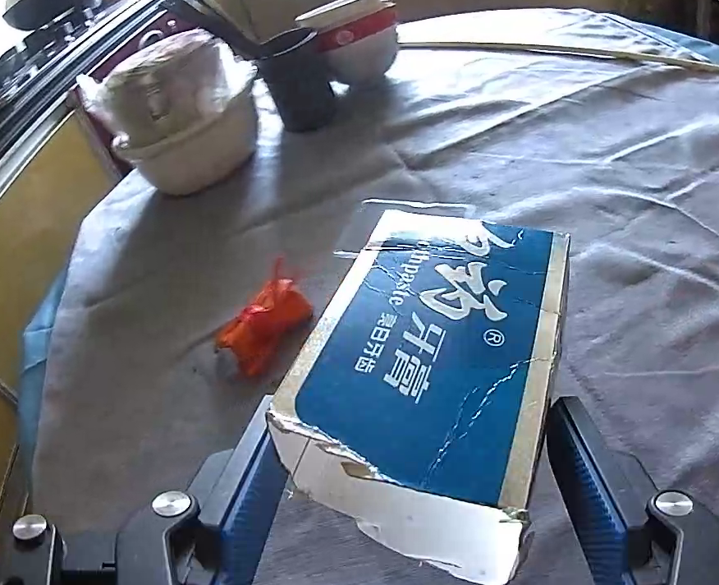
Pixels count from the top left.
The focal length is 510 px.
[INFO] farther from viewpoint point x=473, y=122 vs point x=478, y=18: point x=478, y=18
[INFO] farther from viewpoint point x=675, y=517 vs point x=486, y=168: point x=486, y=168
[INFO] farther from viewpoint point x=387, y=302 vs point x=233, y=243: point x=233, y=243
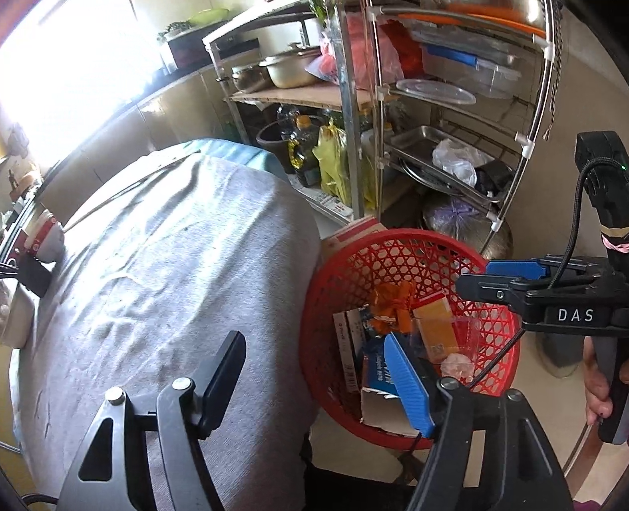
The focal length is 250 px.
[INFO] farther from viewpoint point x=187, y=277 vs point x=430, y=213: point x=430, y=213
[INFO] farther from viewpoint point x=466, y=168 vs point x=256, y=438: point x=466, y=168
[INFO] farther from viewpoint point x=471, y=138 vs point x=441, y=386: point x=471, y=138
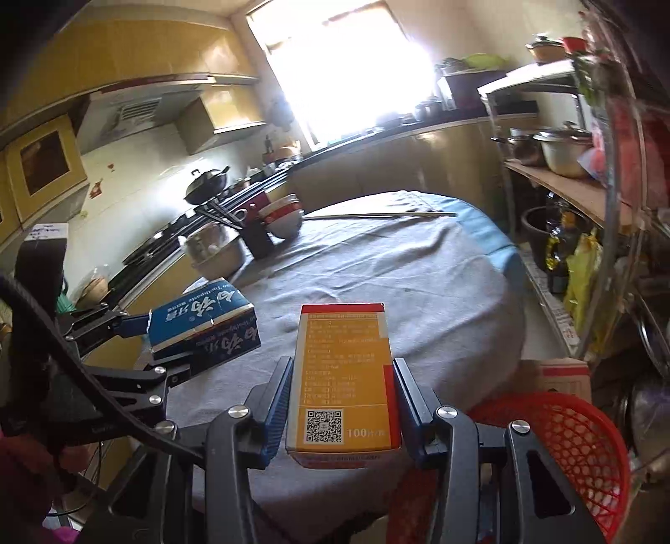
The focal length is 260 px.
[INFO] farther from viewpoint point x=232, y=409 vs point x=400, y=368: point x=400, y=368
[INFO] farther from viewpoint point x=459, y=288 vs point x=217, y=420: point x=459, y=288
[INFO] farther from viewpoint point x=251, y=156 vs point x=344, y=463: point x=251, y=156
